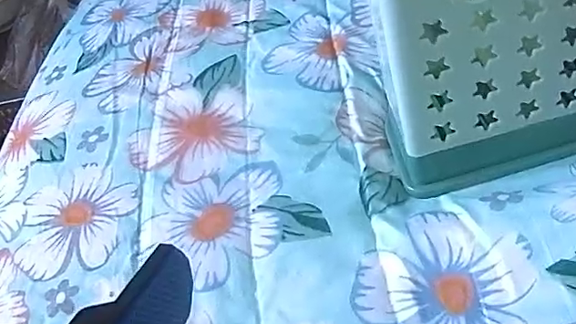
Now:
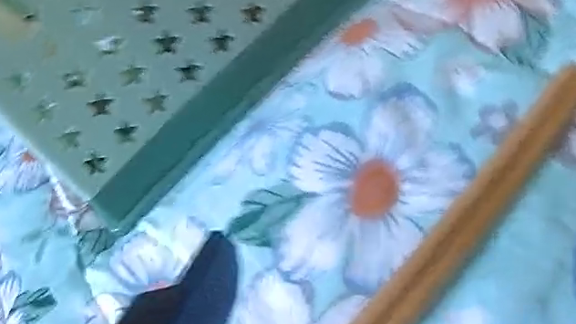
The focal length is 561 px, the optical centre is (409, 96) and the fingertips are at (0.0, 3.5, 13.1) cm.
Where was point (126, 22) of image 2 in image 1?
[553, 33]
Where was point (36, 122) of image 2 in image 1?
[422, 73]
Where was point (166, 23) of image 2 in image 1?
out of view
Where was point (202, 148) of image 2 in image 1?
[531, 162]
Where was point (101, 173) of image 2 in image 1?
[441, 141]
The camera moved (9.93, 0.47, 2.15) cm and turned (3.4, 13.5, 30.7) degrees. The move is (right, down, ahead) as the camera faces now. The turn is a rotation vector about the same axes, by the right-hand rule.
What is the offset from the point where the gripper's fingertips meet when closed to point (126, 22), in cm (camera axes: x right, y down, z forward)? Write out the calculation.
Same point in image 1: (553, 33)
Lens distortion: too large to triangulate
Depth by eye ≈ 19.4 cm
Right of the camera ≈ -10.9 cm
Down from the camera ≈ -2.8 cm
From the fingertips = (right, down, depth) − fingertips = (-10.9, -2.8, 19.4) − (0.0, 3.5, 13.1) = (-10.9, -6.3, 6.3) cm
Between the fingers? no
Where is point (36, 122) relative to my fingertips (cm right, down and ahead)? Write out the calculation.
Same point in image 1: (422, 73)
Lens distortion: too large to triangulate
Depth by eye ≈ 17.9 cm
Right of the camera ≈ -14.2 cm
Down from the camera ≈ 1.0 cm
From the fingertips = (right, down, depth) − fingertips = (-14.2, 1.0, 17.9) − (0.0, 3.5, 13.1) = (-14.2, -2.5, 4.8) cm
Between the fingers? no
